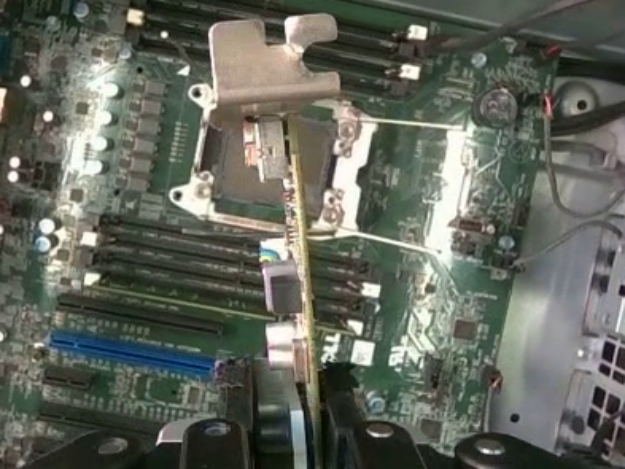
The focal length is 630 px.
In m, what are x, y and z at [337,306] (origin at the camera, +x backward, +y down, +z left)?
(-0.341, 0.038, -0.013)

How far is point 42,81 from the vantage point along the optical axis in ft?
1.037

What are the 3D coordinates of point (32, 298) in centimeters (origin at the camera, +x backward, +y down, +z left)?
(-32.7, 3.5, 15.1)

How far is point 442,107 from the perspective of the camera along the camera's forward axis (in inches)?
13.54

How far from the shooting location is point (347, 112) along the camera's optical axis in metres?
0.337

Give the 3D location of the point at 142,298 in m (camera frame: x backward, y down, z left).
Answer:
(-0.333, 0.034, 0.092)

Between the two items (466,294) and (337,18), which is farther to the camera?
(466,294)

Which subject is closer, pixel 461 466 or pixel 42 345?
pixel 461 466

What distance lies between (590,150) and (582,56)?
0.175 ft

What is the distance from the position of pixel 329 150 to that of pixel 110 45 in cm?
12.9

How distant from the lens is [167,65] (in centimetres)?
32.2

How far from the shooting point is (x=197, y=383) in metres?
0.343

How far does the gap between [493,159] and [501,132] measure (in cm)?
1.5

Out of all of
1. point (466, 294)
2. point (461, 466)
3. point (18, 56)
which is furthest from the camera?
point (466, 294)

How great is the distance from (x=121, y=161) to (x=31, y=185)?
0.048m

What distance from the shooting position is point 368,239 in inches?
13.60

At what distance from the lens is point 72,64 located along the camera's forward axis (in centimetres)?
31.7

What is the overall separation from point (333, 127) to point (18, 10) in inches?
7.00

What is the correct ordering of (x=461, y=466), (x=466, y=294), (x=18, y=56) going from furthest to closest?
(x=466, y=294) > (x=18, y=56) > (x=461, y=466)

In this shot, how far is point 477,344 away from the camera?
360 millimetres

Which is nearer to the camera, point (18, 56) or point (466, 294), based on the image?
point (18, 56)

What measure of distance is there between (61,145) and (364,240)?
171 millimetres

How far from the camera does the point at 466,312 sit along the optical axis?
0.358 m
